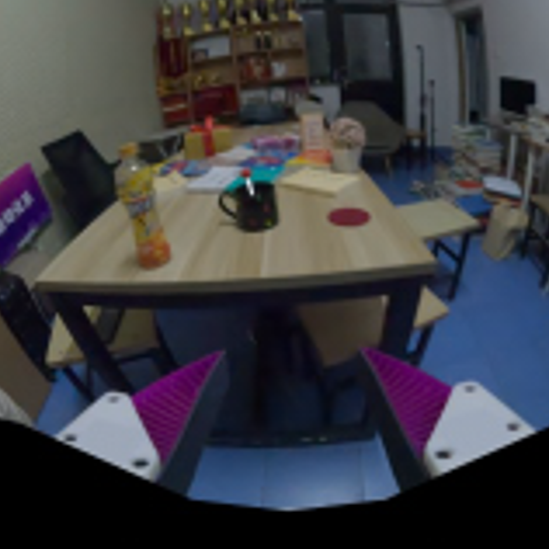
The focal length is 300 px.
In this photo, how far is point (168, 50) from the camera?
2.72m

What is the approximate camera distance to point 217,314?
1.52 m

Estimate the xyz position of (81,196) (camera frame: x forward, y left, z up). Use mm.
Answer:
(1540, 1188, 433)

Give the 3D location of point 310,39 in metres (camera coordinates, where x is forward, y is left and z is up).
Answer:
(2.861, -0.418, 2.816)

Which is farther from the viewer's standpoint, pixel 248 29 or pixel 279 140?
pixel 248 29

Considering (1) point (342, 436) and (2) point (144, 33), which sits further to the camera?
(2) point (144, 33)

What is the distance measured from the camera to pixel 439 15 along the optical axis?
7.809 ft

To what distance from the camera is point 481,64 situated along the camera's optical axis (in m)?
2.54

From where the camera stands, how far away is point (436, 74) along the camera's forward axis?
291.7cm

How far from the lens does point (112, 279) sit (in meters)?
0.52

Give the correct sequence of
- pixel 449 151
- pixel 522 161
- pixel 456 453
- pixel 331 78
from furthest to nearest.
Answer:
pixel 449 151 → pixel 331 78 → pixel 522 161 → pixel 456 453

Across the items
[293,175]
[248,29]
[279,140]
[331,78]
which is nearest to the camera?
[293,175]

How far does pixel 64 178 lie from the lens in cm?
142.0

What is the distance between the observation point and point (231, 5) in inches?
98.06

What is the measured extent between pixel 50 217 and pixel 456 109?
4.69 m

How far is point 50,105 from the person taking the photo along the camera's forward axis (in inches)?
55.89

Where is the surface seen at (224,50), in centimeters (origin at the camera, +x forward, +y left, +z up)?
(283.4, 63.8, 260.1)

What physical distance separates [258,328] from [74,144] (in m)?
1.66

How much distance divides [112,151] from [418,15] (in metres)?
3.99

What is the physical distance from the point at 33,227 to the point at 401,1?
4526 mm

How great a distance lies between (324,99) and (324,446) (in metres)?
3.58

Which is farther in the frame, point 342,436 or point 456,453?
point 342,436

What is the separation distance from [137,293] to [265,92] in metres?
3.37
